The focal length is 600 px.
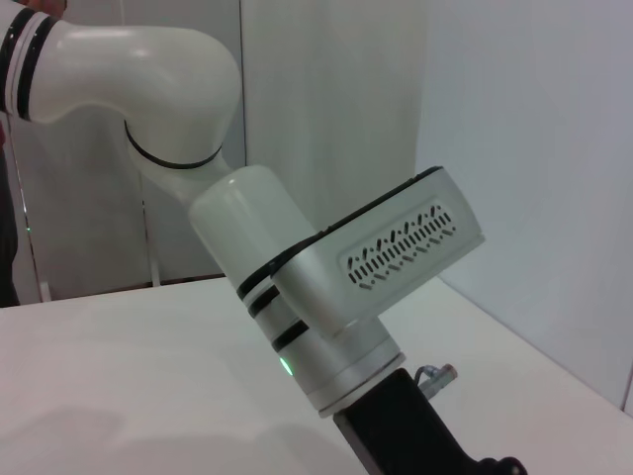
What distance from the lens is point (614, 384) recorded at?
55.2 centimetres

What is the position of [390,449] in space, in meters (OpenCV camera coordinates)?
(0.035, 0.110, 0.315)

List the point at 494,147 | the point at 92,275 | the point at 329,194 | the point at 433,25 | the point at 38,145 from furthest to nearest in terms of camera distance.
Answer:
the point at 92,275, the point at 38,145, the point at 329,194, the point at 433,25, the point at 494,147

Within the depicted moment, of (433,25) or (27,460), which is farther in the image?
(433,25)

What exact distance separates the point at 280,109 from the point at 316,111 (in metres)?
0.231

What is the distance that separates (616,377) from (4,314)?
2.078ft

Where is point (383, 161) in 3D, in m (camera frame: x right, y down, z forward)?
(0.123, -0.158, 1.219)

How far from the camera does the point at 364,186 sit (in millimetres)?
1299

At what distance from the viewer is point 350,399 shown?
12.44 inches

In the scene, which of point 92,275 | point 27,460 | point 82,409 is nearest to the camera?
point 27,460

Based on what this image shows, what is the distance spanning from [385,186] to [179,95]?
0.909 metres

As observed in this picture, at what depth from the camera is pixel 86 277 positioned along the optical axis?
74.55 inches

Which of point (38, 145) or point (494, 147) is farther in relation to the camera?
point (38, 145)

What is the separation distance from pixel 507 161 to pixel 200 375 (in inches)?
15.36

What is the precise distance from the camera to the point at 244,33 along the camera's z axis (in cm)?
186.3

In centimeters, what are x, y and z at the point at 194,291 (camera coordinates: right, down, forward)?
(-15.8, 6.4, 73.6)

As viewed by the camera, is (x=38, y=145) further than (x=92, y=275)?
No

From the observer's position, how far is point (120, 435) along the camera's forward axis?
1.623ft

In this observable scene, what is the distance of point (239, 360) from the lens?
0.599m

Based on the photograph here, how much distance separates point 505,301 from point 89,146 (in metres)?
1.432

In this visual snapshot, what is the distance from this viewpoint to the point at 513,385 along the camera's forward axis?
0.581 metres

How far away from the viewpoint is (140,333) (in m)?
0.643

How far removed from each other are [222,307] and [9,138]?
126.3 cm
